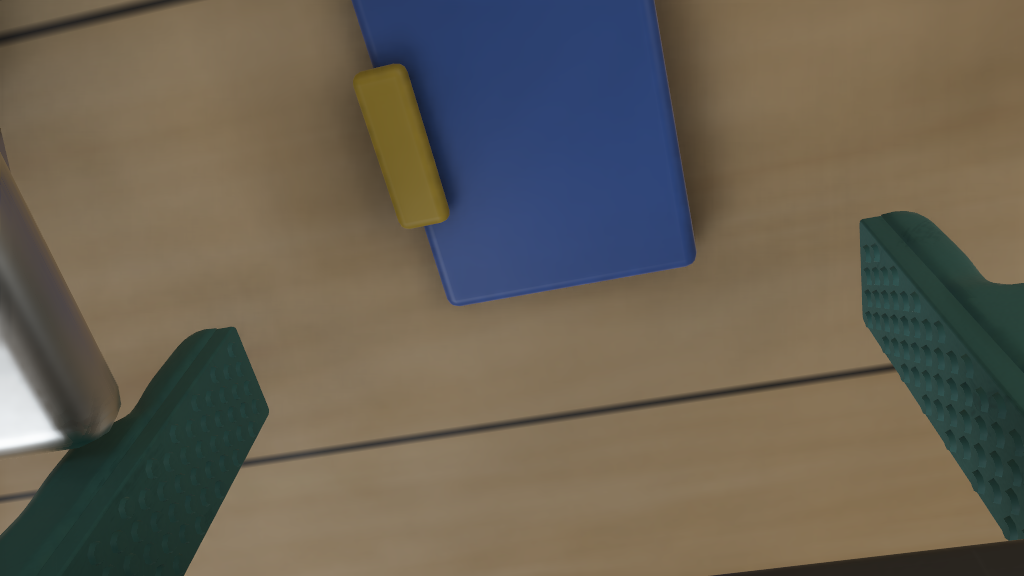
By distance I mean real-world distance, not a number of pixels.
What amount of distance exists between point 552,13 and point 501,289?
0.053m

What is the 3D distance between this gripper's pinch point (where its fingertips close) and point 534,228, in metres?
0.018

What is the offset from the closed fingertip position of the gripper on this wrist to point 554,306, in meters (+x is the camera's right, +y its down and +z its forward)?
(0.003, -0.002, 0.021)

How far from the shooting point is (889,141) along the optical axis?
15.5cm

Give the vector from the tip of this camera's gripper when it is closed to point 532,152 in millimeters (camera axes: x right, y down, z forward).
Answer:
(-2, -31, -1)

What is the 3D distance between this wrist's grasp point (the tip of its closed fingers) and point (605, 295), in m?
0.024

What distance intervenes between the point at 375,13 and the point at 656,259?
0.220 ft

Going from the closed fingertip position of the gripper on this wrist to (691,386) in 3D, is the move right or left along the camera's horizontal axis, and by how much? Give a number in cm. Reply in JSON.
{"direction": "right", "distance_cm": 3.3}

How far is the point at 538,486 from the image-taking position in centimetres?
19.5

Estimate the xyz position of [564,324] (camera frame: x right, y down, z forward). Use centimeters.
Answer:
(1.1, 0.8, 17.6)

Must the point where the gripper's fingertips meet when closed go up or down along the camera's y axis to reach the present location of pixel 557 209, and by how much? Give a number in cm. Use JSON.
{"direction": "up", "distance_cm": 2.1}

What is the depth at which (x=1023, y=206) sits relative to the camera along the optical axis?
159 millimetres

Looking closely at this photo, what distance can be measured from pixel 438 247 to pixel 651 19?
57mm

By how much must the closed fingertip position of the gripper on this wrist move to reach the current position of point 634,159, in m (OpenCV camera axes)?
(0.016, -0.029, -0.002)

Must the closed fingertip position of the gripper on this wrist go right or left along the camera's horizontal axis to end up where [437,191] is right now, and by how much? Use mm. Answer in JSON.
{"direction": "left", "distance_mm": 19}

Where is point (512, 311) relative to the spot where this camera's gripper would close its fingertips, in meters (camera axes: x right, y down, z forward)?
(-0.005, -0.001, 0.022)

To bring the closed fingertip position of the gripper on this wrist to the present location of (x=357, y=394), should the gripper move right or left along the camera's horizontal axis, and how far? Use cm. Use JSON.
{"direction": "left", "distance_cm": 3.9}

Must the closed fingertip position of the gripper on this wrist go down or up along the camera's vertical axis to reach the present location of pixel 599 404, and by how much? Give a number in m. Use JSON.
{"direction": "down", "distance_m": 0.019}

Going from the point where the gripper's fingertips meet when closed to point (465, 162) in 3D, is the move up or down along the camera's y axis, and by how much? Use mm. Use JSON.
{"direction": "up", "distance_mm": 29}

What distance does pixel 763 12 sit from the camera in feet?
0.478
